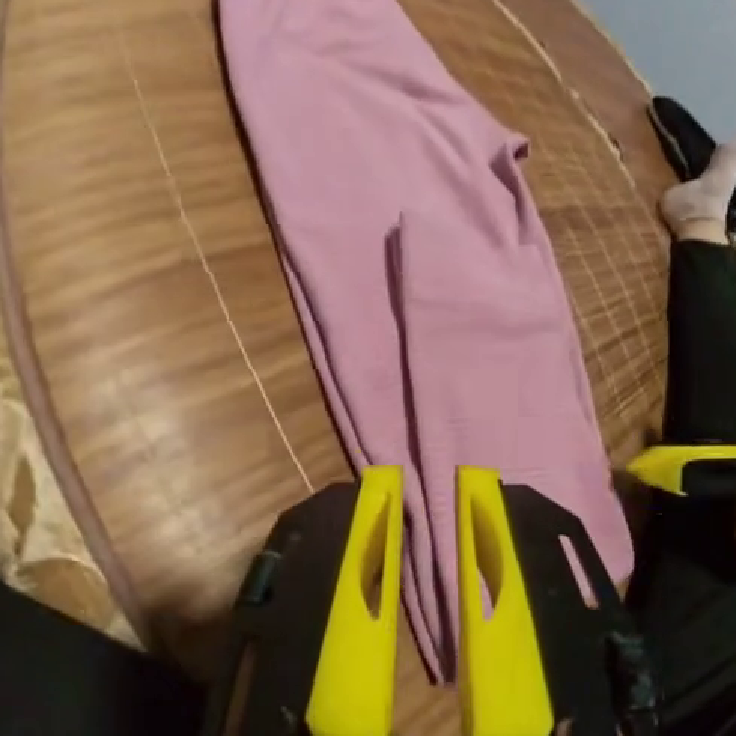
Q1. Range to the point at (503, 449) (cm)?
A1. About 33.8 cm.

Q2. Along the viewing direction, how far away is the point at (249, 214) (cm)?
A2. About 33.4 cm.

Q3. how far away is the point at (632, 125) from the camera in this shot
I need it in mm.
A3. About 937 mm.

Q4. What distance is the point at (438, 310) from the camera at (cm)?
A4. About 35.4 cm.

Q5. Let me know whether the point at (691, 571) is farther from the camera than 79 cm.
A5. No.

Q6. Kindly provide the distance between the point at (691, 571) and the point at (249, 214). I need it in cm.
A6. About 58.2 cm.

